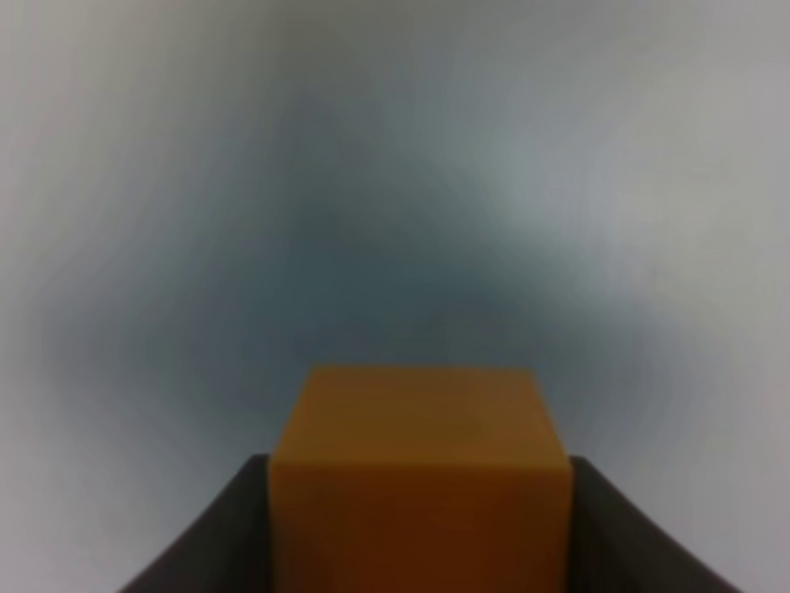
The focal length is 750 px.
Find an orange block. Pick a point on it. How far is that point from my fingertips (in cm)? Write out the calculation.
Where the fingertips would meet: pixel (421, 483), depth ~ 12.4 cm
Orange block: pixel (421, 481), depth ~ 10.0 cm
Ahead = object depth - fingertip depth = 10.0 - 12.4 = -2.4 cm
Right of the fingertips ~ -0.1 cm
Down from the fingertips ~ -0.6 cm
Straight-line distance = sqrt(ahead**2 + right**2 + down**2) = sqrt((-2.4)**2 + (-0.1)**2 + (-0.6)**2) = 2.5 cm
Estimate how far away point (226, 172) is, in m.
0.169
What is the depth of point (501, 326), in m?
0.175
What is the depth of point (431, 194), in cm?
16.9
